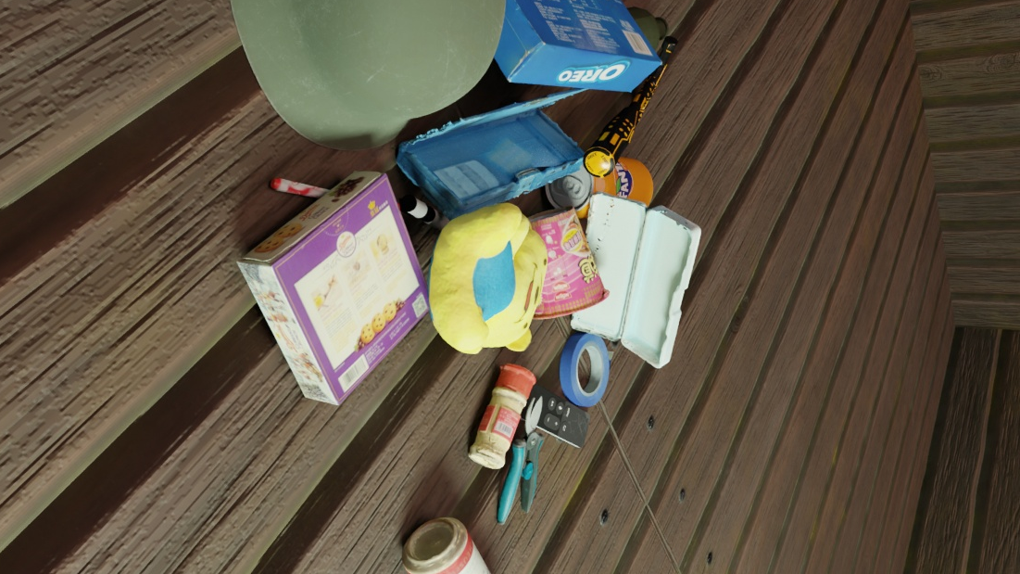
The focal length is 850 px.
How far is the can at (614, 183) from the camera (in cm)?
104.3
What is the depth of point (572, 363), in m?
1.068
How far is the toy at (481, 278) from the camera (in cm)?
83.9
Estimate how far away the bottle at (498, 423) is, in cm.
91.6
